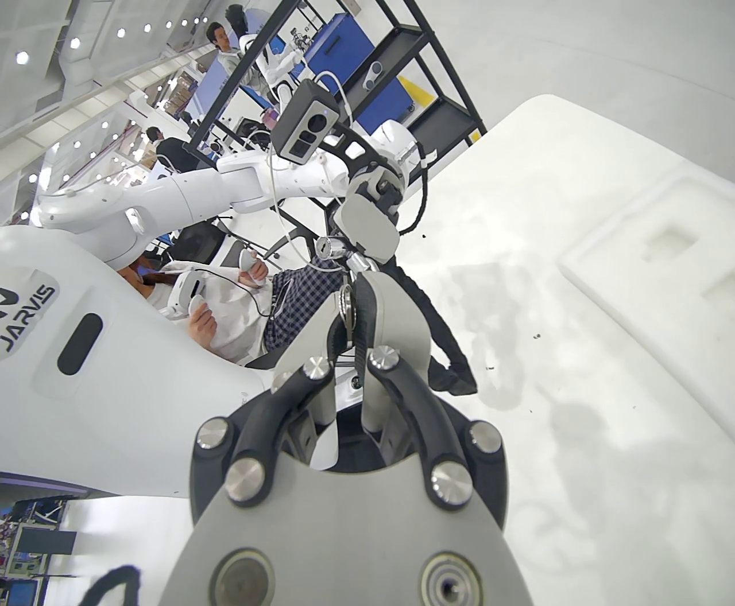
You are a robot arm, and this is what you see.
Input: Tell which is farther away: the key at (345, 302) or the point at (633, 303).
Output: the point at (633, 303)
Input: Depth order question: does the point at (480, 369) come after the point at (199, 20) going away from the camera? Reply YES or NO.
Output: NO
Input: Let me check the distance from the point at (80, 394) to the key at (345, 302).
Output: 338 millimetres
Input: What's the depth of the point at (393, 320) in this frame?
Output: 99 millimetres
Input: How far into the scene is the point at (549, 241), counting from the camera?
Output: 433 millimetres
